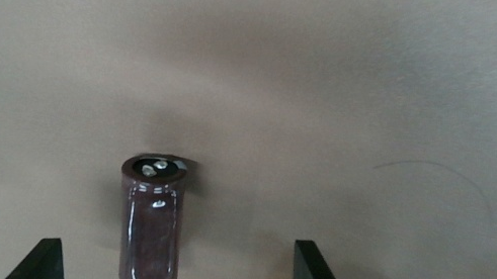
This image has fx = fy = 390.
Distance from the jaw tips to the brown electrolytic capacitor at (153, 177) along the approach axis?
approximately 0.5 inches

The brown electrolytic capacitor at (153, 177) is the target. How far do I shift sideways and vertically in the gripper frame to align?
left: 0.5 inches, then up: 1.3 inches

